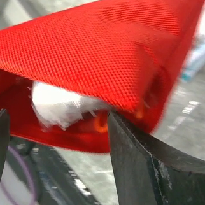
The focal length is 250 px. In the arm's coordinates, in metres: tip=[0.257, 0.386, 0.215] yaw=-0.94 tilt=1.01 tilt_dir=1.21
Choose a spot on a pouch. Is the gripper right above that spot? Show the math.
Pouch: pixel (100, 53)
Where the gripper would land: (66, 112)
Gap right in the image ≈ 0.048 m
Gap up in the image ≈ 0.035 m
Image right, in the arm's axes = (cos(yaw), sin(yaw)) = (cos(-0.94), sin(-0.94)) = (0.590, -0.808)
Image up, in the arm's axes = (-sin(yaw), cos(yaw)) = (0.808, 0.590)
Move = gap right · image right + gap up · image up = 0.048 · (0.590, -0.808) + 0.035 · (0.808, 0.590) = (0.057, -0.018) m
Goal = tip + move = (0.257, 0.386) + (0.057, -0.018) = (0.314, 0.368) m
Length of the move = √(0.057² + (-0.018)²) = 0.060 m
Lined up (within 0.02 m)? 0.060 ≥ 0.02, so no
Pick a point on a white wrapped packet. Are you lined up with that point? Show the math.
White wrapped packet: pixel (62, 107)
Where the gripper would land: (66, 112)
Gap right in the image ≈ -0.002 m
Gap up in the image ≈ 0.004 m
Image right, in the arm's axes = (cos(yaw), sin(yaw)) = (cos(-0.94), sin(-0.94)) = (0.590, -0.808)
Image up, in the arm's axes = (-sin(yaw), cos(yaw)) = (0.808, 0.590)
Move = gap right · image right + gap up · image up = -0.002 · (0.590, -0.808) + 0.004 · (0.808, 0.590) = (0.002, 0.004) m
Goal = tip + move = (0.257, 0.386) + (0.002, 0.004) = (0.259, 0.390) m
Length of the move = √(0.002² + 0.004²) = 0.004 m
Lined up (within 0.02 m)? 0.004 < 0.02, so yes
